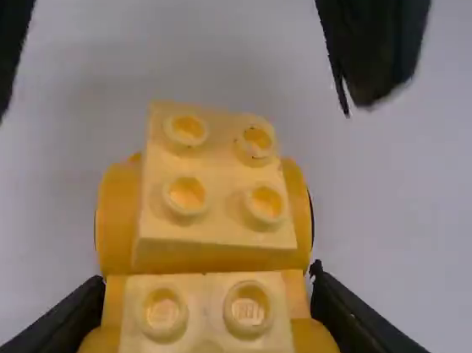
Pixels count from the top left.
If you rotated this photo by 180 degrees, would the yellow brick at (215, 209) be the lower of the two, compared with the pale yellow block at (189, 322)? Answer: yes
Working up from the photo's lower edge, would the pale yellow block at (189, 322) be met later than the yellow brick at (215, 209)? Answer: no
